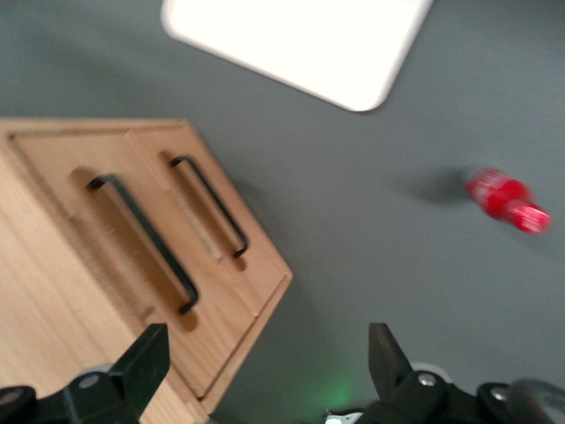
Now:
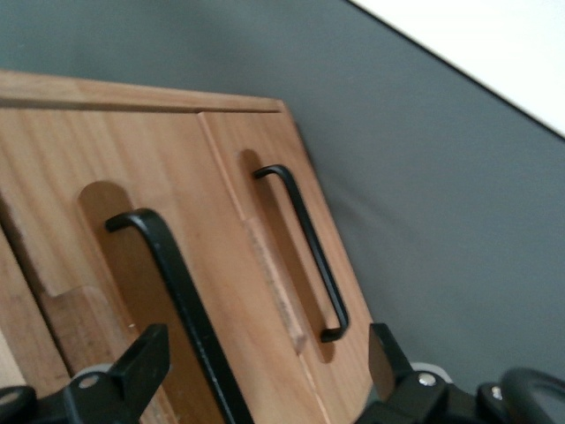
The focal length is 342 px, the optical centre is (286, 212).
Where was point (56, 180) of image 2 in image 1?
[60, 167]
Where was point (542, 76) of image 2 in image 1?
[330, 77]
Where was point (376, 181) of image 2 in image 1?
[259, 159]
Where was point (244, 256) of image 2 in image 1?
[171, 208]
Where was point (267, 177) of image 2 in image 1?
[181, 164]
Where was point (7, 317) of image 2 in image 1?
[55, 221]
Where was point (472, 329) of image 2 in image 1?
[341, 242]
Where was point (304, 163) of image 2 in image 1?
[210, 158]
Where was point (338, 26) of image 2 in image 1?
[212, 65]
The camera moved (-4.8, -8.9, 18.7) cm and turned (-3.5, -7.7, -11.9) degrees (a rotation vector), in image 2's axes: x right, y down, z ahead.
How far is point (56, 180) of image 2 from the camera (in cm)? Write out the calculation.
Match in image 1: (60, 167)
Lens distortion: small
Corrected for the turn = (60, 167) rotated by (3.5, 7.7, 11.9) degrees = (133, 111)
Parallax in x = 133 - 56 = 77 px
Pixels from centre = 133 - 286 = -153 px
Depth = (focal length * move right - pixels from centre * move ahead) / parallax = (342 * (-4.8) - (-153) * 18.7) / 77 = (-1641.6 - (-2861.1)) / 77 = 1219.5 / 77 = 15.8 cm
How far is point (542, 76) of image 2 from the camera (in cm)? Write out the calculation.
Match in image 1: (330, 77)
Lens distortion: small
Corrected for the turn = (330, 77) rotated by (3.5, 7.7, 11.9) degrees = (410, 65)
Parallax in x = 410 - 542 = -132 px
Pixels from centre = 410 - 286 = 124 px
Depth = (focal length * move right - pixels from centre * move ahead) / parallax = (342 * (-4.8) - 124 * 18.7) / (-132) = (-1641.6 - 2318.8) / (-132) = -3960.4 / (-132) = 30.0 cm
